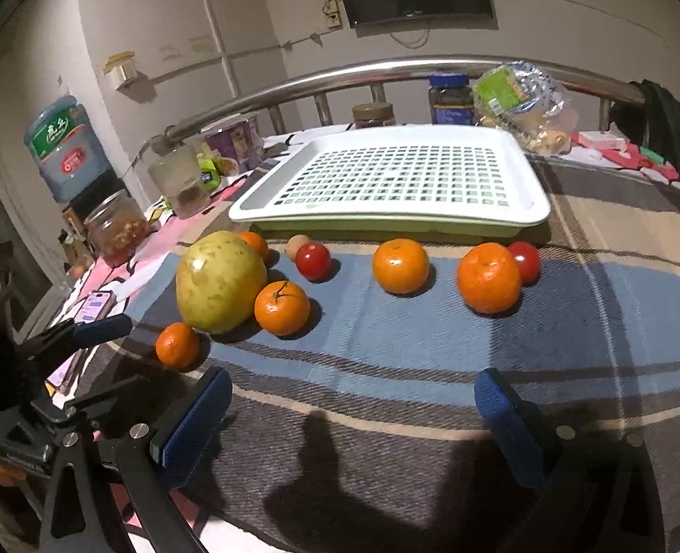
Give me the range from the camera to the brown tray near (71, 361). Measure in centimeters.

not visible

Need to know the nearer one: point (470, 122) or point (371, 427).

point (371, 427)

